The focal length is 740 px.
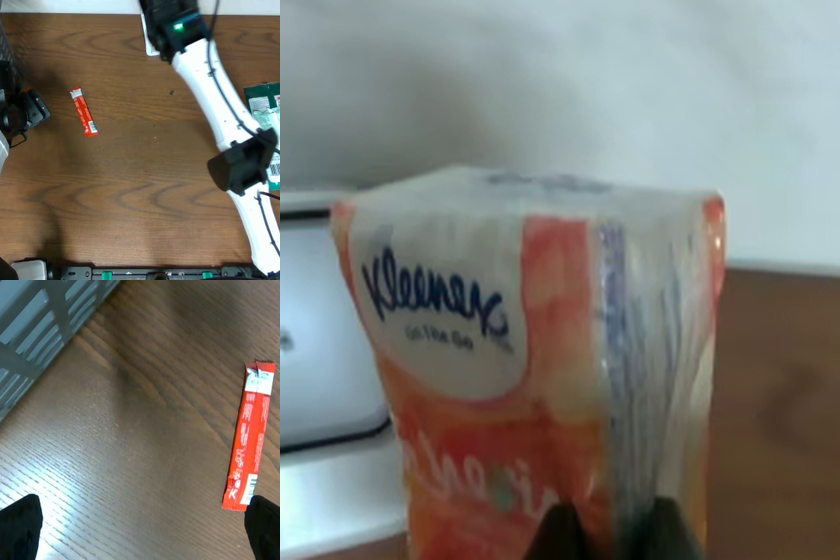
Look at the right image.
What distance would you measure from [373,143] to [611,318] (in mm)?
244

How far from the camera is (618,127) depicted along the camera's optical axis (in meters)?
0.304

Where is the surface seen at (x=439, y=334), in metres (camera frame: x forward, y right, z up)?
(0.095, -0.015, -0.007)

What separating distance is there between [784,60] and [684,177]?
0.079 meters

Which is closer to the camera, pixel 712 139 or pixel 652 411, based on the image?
pixel 652 411

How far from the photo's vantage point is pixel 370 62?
0.863 ft

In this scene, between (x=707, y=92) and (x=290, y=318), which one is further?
(x=707, y=92)

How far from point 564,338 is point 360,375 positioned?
0.198 meters

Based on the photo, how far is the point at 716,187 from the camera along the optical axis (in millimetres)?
350

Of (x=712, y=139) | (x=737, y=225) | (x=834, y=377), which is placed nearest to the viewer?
(x=712, y=139)

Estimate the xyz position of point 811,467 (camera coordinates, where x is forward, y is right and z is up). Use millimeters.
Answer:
(384, 135, -101)

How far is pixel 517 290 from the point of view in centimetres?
8.4

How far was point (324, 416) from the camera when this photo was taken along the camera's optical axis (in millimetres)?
259

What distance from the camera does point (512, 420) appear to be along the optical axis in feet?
0.301

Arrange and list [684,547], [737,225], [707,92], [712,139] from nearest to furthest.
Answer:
[684,547], [707,92], [712,139], [737,225]

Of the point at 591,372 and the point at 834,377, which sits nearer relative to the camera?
the point at 591,372

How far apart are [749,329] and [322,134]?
249 millimetres

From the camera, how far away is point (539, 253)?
0.263 feet

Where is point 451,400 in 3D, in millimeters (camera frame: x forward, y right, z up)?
(98, -14, -16)

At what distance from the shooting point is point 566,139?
1.011ft

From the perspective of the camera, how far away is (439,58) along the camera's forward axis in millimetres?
263

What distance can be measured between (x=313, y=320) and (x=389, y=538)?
10.5cm

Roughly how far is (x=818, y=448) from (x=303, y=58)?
1.025 feet
